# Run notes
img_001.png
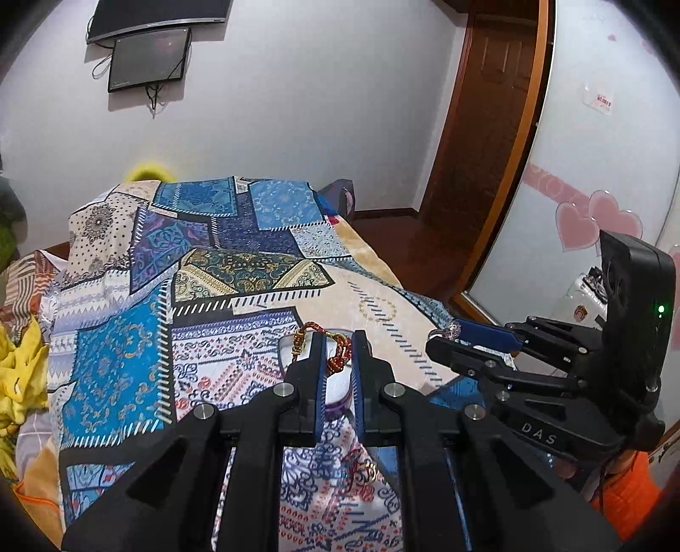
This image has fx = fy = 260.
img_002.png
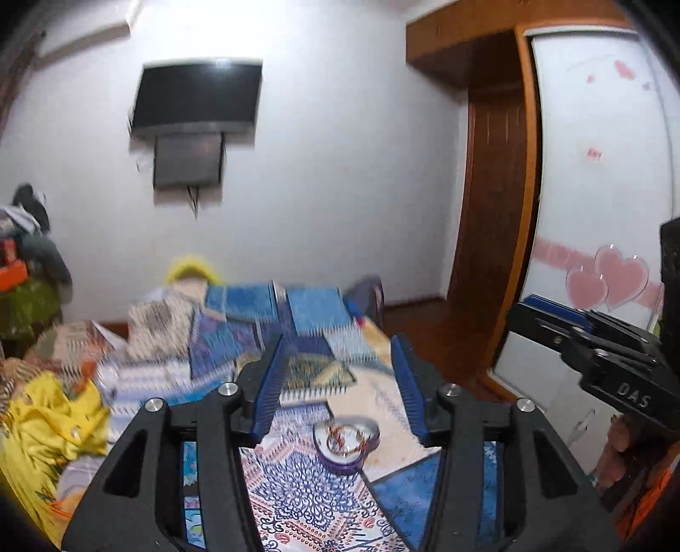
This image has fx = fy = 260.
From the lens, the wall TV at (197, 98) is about 990 mm away.
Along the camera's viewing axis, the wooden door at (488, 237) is 1795 mm out.
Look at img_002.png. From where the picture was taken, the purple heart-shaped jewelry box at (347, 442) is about 316 mm away.
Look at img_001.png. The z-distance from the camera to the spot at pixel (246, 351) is 280 mm.
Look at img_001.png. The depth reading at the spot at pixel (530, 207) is 893 mm.
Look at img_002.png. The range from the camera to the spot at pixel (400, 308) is 2183 mm.
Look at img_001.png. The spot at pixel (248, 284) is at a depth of 352 mm.
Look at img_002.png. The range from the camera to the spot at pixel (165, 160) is 1035 mm.
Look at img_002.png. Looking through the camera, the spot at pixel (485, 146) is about 1688 mm away.
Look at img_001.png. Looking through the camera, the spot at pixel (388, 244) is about 1844 mm away.
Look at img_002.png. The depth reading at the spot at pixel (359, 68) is 1364 mm.
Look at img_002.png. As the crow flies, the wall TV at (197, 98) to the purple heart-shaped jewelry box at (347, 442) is 1545 mm.
